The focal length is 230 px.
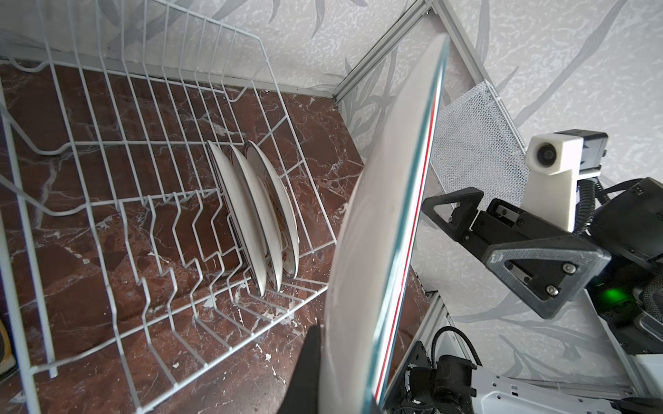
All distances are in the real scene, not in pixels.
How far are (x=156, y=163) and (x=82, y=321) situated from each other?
208mm

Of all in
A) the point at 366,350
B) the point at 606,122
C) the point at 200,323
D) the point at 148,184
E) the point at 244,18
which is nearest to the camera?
the point at 366,350

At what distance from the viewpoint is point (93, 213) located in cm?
29.2

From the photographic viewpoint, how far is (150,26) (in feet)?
1.229

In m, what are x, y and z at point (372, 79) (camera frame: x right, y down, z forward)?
(0.139, -0.388, 0.765)

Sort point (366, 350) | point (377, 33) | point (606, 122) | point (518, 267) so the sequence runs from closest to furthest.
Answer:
point (366, 350) < point (518, 267) < point (606, 122) < point (377, 33)

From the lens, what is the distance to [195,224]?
0.366 m

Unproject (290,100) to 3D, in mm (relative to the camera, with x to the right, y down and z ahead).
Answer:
(-109, -269, 632)

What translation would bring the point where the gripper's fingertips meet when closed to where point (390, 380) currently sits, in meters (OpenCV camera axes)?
(0.135, 0.315, 0.427)

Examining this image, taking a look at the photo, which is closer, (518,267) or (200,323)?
(518,267)

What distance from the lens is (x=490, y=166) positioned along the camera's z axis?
0.614 m

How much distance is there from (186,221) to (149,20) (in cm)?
30.5

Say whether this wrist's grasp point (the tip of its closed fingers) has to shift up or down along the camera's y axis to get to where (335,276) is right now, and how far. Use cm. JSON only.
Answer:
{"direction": "up", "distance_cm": 3.0}

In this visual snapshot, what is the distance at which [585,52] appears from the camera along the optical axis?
48.1cm

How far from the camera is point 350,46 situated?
0.659m

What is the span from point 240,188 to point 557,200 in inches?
12.17

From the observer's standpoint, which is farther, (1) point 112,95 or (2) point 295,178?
(2) point 295,178

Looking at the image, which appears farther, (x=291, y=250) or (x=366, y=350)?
(x=291, y=250)

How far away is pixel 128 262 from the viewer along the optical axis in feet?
0.980

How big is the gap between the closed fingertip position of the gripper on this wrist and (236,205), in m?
0.168

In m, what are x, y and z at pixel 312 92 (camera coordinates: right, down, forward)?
(-0.056, -0.329, 0.725)

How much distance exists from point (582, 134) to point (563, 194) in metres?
0.050

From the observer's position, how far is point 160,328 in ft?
0.975

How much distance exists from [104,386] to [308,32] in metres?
0.668

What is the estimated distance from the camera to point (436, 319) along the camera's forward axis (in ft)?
2.399

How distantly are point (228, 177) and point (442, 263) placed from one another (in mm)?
737

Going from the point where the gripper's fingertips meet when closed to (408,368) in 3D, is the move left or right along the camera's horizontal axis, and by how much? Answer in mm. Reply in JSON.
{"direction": "right", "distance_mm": 25}
